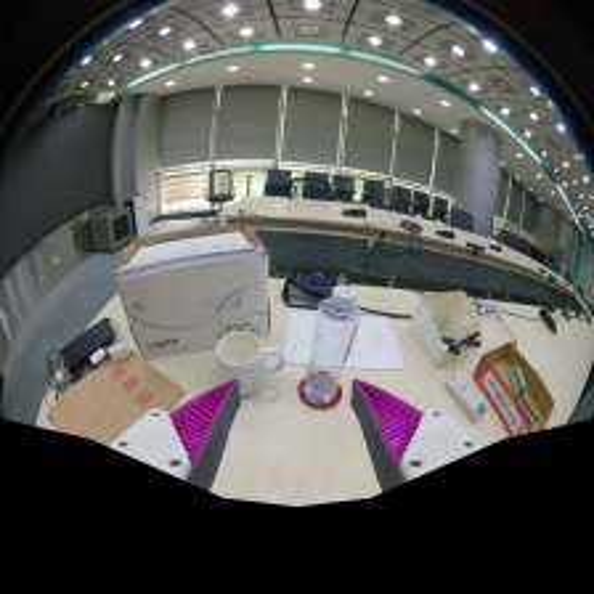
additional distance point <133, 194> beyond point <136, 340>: 269.6 centimeters
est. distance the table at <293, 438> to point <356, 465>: 12.2 centimeters
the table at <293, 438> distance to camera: 34.4 centimeters
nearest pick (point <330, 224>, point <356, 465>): Point <356, 465>
